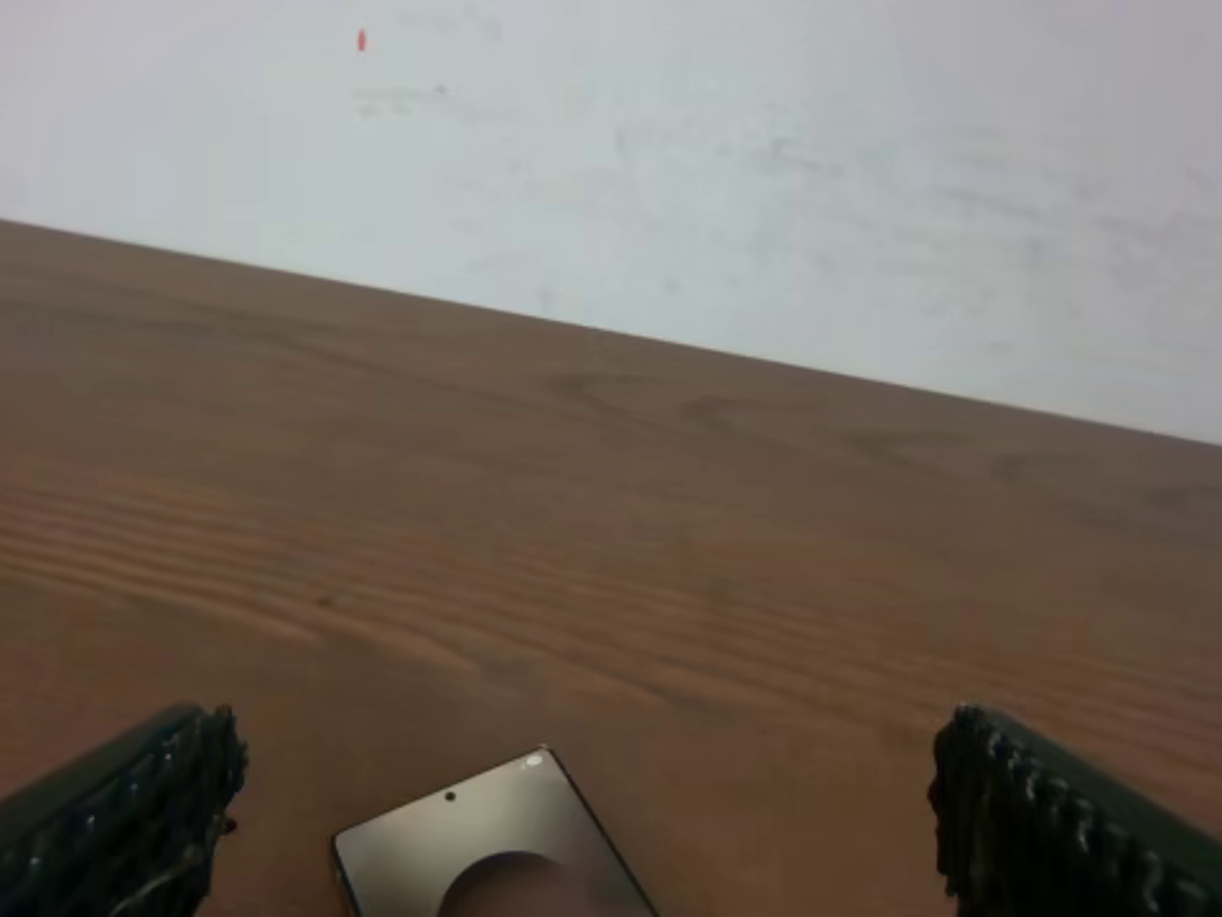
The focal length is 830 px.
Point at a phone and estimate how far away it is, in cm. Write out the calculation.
Position in the image: (495, 849)
Edge pixels: (342, 831), (604, 831)
Apparent size = 604 - 342 = 262 px
Real size ≈ 7.9 cm
Depth = focal length × real size / apparent size = 830 × 7.9 / 262 = 25.0 cm
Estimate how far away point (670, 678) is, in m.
0.331
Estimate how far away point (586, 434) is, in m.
0.484
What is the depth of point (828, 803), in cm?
29.2
